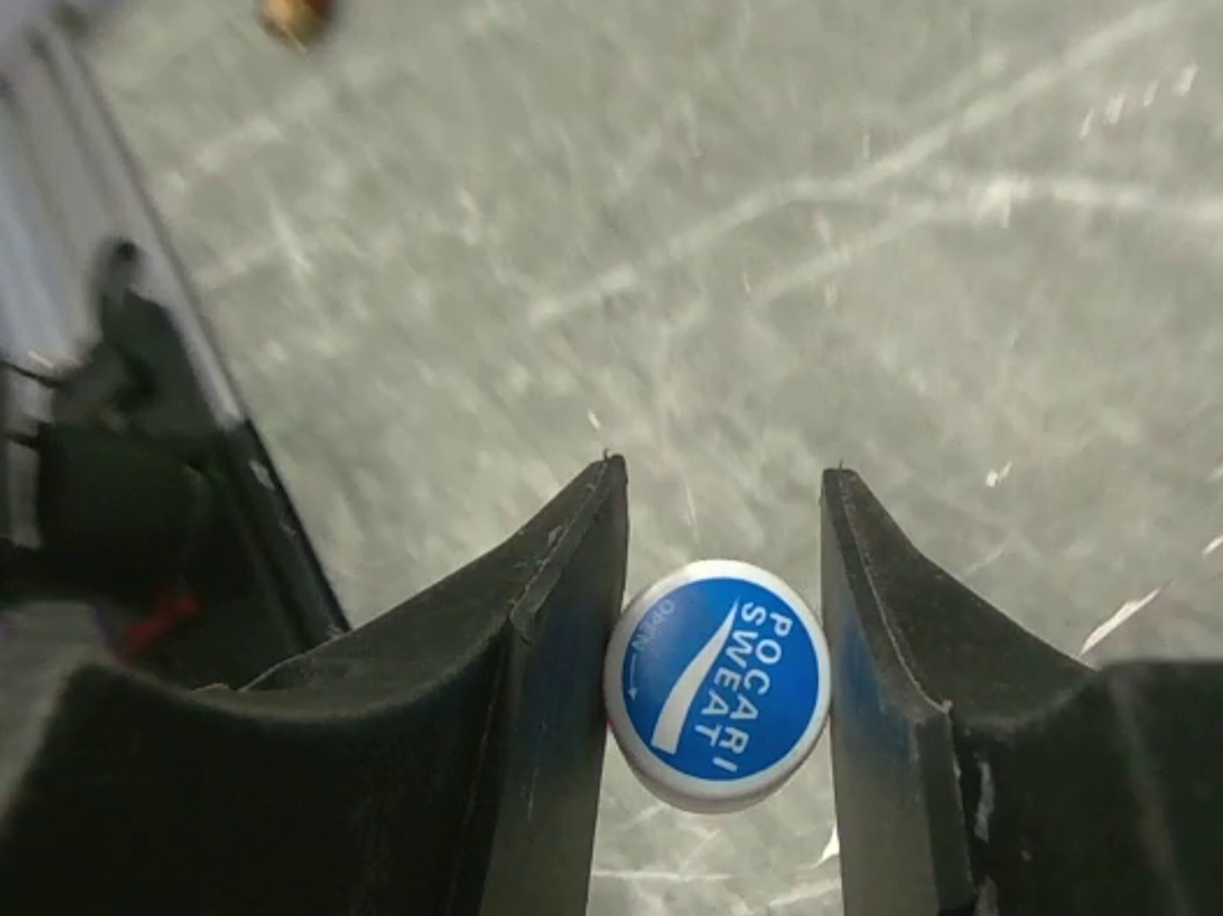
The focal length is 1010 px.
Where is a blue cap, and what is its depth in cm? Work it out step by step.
Pixel: (717, 684)
Opposite edges: (717, 561), (717, 810)
Apparent span = 810 - 561 = 249 px
Physical span ≈ 2.9 cm
Distance from the camera = focal length × physical span / apparent span = 1010 × 2.9 / 249 = 11.8 cm
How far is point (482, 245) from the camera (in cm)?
37.2
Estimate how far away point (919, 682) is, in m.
0.072
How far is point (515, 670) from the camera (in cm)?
8.4
